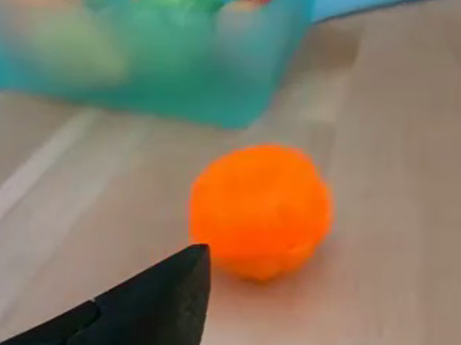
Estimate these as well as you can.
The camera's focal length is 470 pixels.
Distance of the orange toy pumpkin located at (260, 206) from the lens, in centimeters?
Around 15.1 centimeters

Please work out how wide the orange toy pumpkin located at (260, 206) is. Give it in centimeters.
Around 4.8 centimeters

